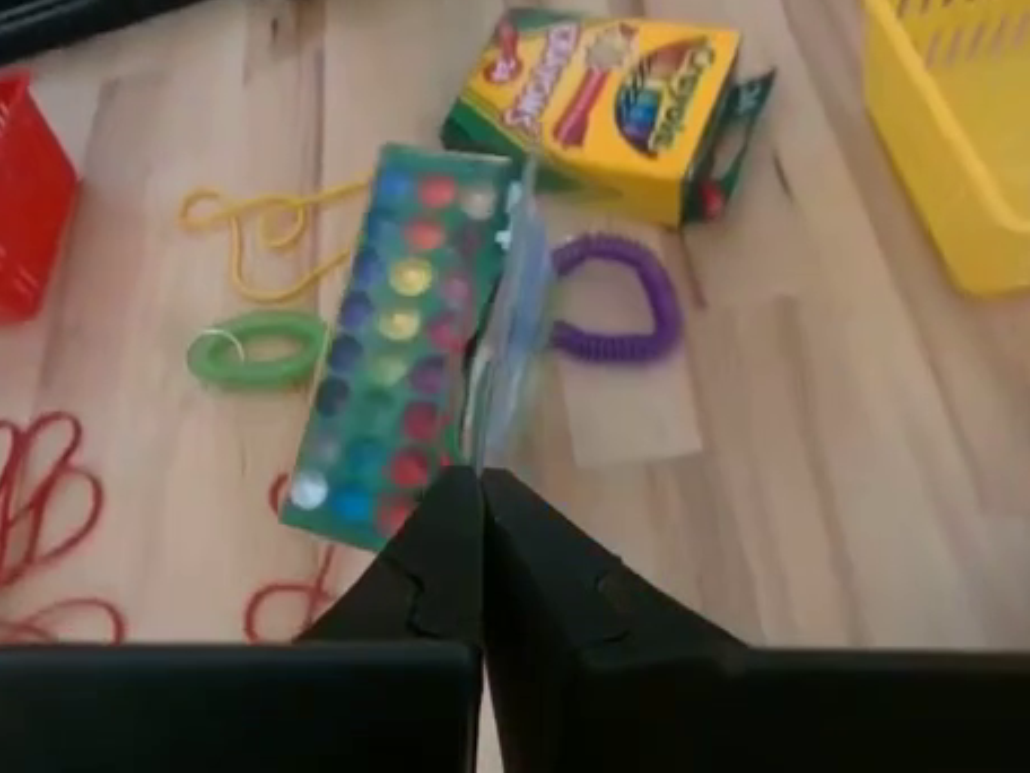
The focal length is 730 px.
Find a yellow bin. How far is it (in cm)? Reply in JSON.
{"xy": [1006, 37], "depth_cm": 25.4}
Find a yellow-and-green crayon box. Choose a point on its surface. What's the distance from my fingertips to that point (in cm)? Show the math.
Where the fingertips would meet: pixel (488, 497), depth ≈ 10.9 cm
Yellow-and-green crayon box: pixel (595, 93), depth ≈ 27.5 cm
Forward = object depth − fingertip depth = 27.5 − 10.9 = 16.6 cm
Right of the fingertips ≈ 5.7 cm
Down from the fingertips ≈ -12.4 cm
Distance = √(forward² + right² + down²) = √(16.6² + 5.7² + (-12.4)²) = 21.5 cm
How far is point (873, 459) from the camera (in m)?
0.222
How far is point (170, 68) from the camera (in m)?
0.404
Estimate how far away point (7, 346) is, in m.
0.347
